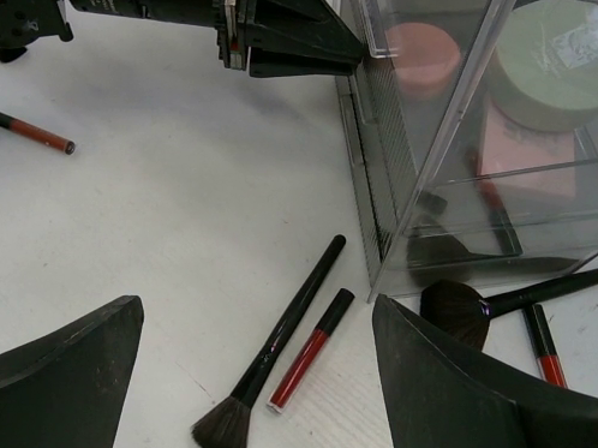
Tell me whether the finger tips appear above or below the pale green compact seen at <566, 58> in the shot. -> Below.
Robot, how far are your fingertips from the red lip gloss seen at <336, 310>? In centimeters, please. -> Approximately 21.3 centimeters.
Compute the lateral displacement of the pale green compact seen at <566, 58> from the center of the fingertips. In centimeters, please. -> 16.7 centimeters to the right.
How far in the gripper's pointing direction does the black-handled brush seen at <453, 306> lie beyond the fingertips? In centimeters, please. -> Approximately 11.0 centimeters.
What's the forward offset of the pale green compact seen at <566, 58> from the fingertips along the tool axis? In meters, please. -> Approximately 0.170 meters.
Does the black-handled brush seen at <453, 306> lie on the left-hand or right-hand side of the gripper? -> Right.
